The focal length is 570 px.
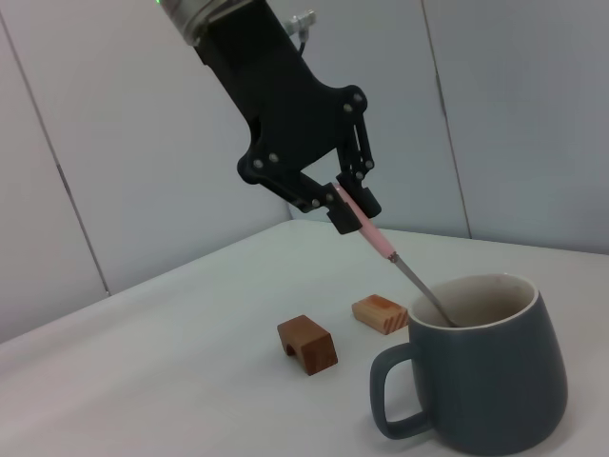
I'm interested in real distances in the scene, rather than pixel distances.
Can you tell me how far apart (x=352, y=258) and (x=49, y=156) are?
0.473 meters

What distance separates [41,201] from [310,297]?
0.455 m

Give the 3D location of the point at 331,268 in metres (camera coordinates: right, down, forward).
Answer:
(0.027, 0.050, 0.753)

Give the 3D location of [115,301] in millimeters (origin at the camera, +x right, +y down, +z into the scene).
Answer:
(-289, 106, 859)

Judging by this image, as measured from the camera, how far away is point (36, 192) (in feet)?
2.800

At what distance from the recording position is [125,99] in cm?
90.1

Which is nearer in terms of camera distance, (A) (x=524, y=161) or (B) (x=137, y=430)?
(B) (x=137, y=430)

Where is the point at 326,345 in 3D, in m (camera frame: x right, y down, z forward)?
(0.014, 0.100, 0.498)

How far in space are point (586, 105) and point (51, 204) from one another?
0.723m

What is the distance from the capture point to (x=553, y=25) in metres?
0.535

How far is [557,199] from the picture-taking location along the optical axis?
1.984 feet

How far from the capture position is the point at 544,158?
59.7 cm

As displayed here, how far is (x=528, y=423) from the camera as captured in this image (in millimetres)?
338

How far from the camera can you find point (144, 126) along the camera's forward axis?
0.919m

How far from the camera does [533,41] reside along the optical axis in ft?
1.827

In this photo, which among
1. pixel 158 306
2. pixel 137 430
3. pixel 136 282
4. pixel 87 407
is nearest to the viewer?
pixel 137 430

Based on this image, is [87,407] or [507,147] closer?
[87,407]

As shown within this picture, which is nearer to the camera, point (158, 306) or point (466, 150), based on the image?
point (466, 150)

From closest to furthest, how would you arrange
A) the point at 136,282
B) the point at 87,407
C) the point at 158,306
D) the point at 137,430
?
the point at 137,430, the point at 87,407, the point at 158,306, the point at 136,282

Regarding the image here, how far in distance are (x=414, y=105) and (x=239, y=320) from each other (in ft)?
1.100

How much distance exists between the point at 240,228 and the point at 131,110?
267mm

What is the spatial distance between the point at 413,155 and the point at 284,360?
13.39 inches

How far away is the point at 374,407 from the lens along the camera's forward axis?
0.356 metres
